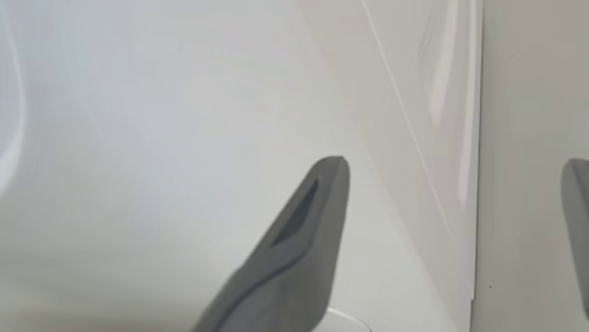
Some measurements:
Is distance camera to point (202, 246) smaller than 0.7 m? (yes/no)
Yes
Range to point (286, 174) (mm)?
Close to 240 mm.
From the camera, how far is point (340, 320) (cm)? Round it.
I'd estimate 36 cm.
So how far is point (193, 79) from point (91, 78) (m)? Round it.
About 0.04 m.
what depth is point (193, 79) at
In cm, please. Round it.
About 20 cm from the camera.
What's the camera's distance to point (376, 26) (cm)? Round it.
The depth is 24 cm.
